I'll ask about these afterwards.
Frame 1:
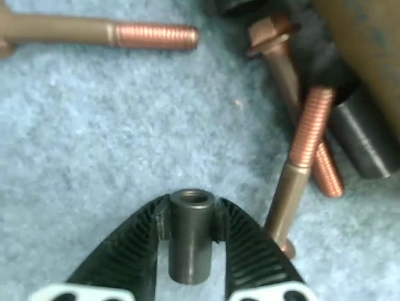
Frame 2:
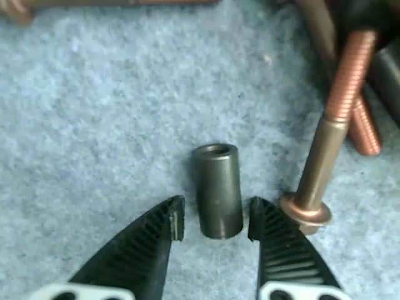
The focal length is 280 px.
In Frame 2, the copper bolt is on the right.
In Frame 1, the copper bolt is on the right.
